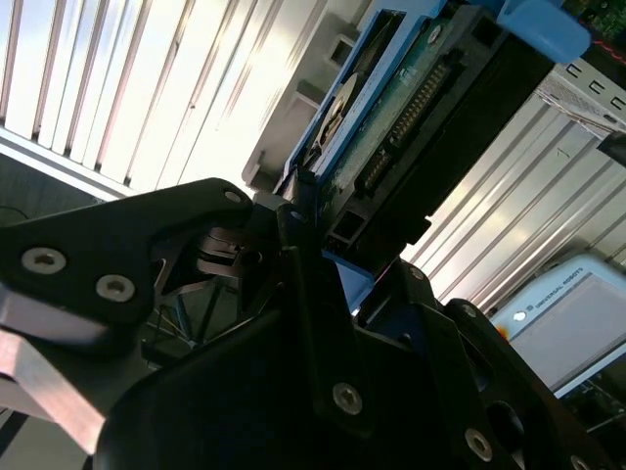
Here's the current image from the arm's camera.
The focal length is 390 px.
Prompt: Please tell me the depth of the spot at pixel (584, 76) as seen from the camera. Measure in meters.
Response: 0.267

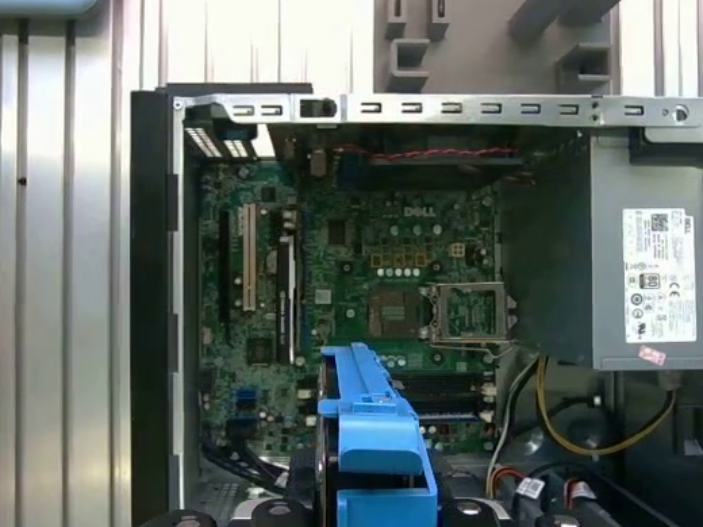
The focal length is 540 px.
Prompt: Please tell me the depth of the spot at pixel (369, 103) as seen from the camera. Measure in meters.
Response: 0.290

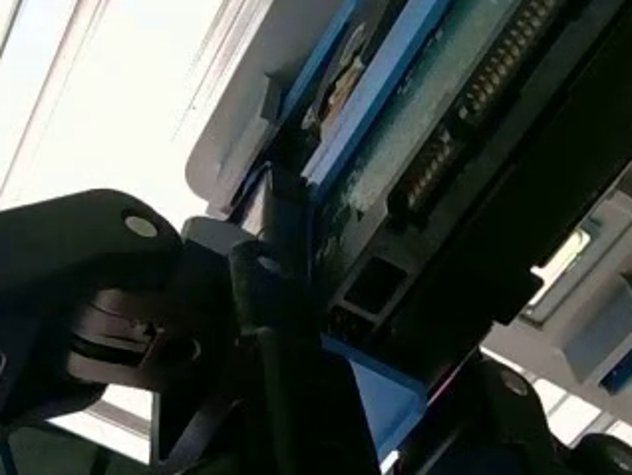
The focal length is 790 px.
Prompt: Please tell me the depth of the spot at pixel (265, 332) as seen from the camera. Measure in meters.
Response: 0.098

